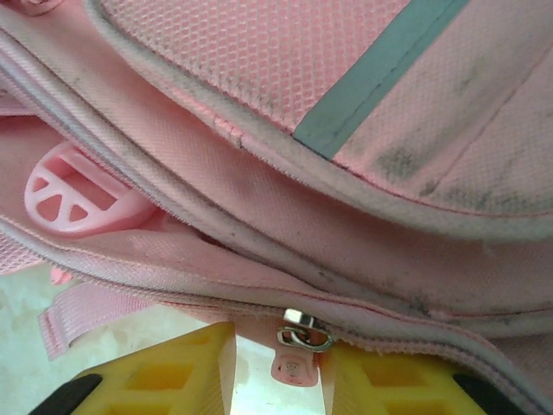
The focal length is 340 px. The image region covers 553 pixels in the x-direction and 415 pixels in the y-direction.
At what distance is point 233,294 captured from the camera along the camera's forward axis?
7.5 centimetres

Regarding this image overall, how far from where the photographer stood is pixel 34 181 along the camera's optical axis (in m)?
0.09

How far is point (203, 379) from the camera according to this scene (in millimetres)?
62

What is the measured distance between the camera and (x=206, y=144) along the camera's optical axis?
3.20 inches

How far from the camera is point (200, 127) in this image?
0.08 meters

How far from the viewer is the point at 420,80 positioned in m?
0.08

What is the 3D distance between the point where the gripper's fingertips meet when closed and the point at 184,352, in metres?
0.03

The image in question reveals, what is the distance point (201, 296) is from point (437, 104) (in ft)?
0.22

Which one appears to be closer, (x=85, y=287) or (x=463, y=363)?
(x=463, y=363)

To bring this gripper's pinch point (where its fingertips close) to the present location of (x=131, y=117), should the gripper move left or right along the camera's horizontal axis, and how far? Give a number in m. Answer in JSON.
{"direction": "left", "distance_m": 0.036}

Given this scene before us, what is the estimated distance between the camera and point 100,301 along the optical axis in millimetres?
174

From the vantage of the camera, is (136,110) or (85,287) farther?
(85,287)

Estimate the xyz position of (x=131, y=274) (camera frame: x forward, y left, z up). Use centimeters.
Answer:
(7.8, 3.4, -1.5)

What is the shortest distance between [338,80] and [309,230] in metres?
0.04

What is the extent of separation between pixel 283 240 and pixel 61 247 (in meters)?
0.05

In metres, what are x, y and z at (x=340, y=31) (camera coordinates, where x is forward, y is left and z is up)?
(0.083, -0.016, 0.044)

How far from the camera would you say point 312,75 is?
81mm

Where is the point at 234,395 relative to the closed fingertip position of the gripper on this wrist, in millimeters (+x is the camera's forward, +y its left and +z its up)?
(54, 19, -45)

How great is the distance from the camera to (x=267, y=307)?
7.7 centimetres

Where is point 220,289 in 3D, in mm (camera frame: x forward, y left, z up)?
(75, 12, -17)

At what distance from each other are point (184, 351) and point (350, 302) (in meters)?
0.04

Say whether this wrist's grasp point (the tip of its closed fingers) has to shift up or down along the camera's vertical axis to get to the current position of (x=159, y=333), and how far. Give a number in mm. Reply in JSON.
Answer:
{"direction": "down", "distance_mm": 24}
